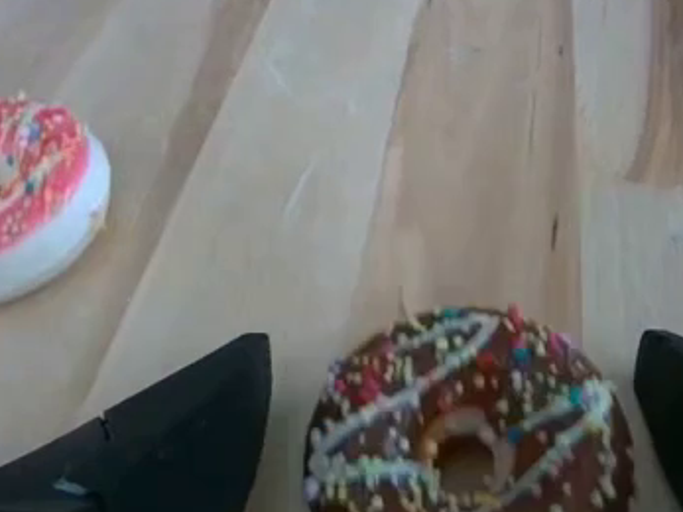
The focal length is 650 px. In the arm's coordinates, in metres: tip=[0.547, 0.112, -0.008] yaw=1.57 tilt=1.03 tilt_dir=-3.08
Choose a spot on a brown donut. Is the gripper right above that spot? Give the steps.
Brown donut: at (469, 455)
Going straight down, the gripper lands at: (472, 367)
Offset right in the picture: about -0.001 m
Offset up in the picture: about -0.016 m
Picture right, in the arm's axes = (cos(yaw), sin(yaw)) = (cos(1.57), sin(1.57)) = (0.001, 1.000)
Picture up, in the arm's axes = (-sin(yaw), cos(yaw)) = (-1.000, 0.001)
Move = offset right * picture right + offset up * picture up = -0.001 * (0.001, 1.000) + (-0.016) * (-1.000, 0.001) = (0.016, -0.001) m
New position = tip + move = (0.547, 0.112) + (0.016, -0.001) = (0.563, 0.111) m
Distance to move = sqrt(0.016^2 + (-0.001)^2) = 0.016 m
Lined up (within 0.02 m)? 0.016 < 0.02, so yes
